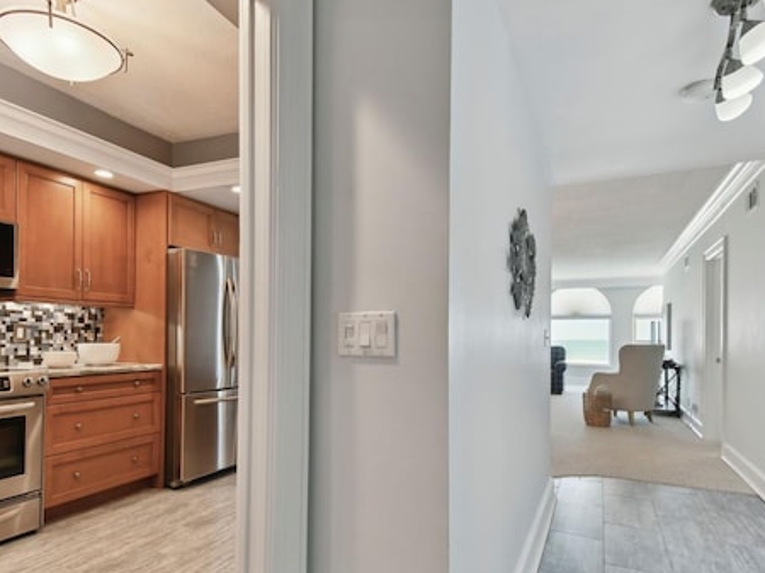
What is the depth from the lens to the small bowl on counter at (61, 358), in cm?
330.9
